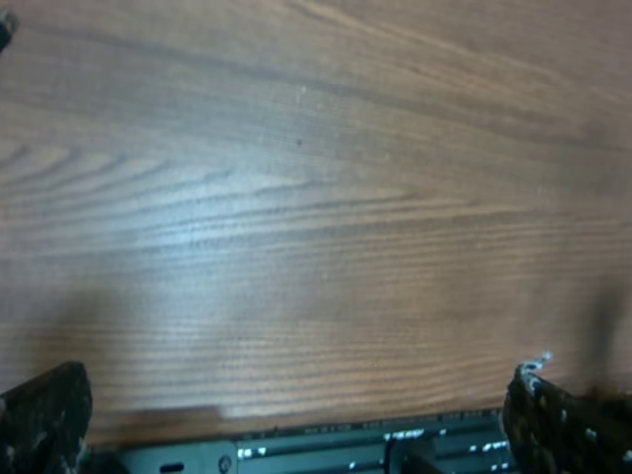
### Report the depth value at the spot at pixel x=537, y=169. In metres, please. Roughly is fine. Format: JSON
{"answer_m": 0.48}

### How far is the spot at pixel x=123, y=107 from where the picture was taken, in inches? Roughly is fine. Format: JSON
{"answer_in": 12}

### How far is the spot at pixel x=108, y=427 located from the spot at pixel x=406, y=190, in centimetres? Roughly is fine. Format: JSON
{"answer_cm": 31}

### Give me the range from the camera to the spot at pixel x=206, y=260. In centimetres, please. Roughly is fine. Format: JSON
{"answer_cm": 33}

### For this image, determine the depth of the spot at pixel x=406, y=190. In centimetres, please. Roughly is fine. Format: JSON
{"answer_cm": 41}

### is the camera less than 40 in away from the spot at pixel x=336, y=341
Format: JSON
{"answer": true}

